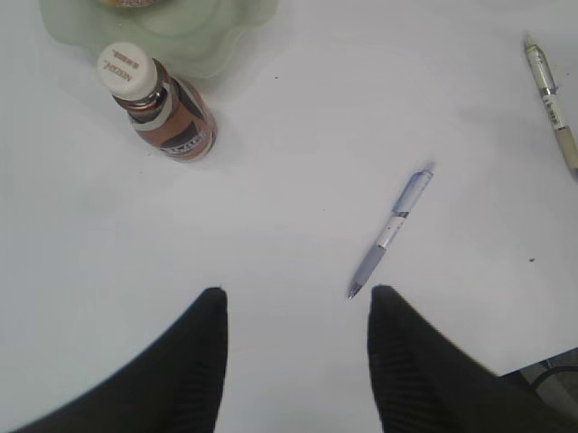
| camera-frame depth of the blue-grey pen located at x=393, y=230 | 0.41 m |
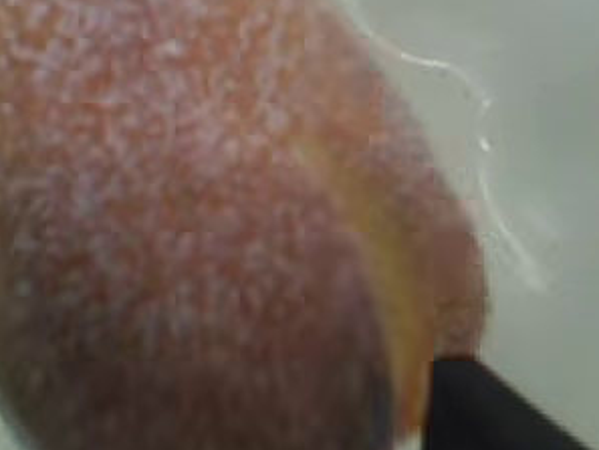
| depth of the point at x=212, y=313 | 0.11 m |
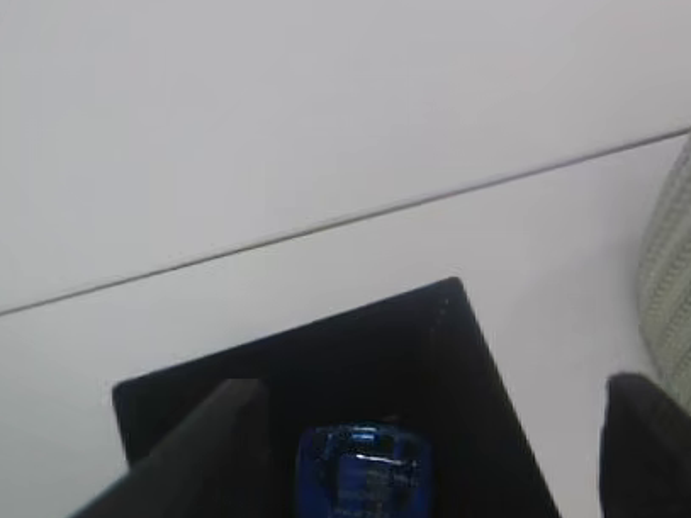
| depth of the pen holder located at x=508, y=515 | 0.16 m |
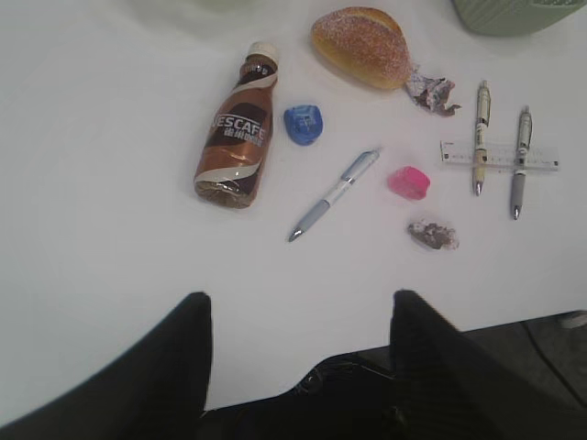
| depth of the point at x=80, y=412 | 0.07 m |
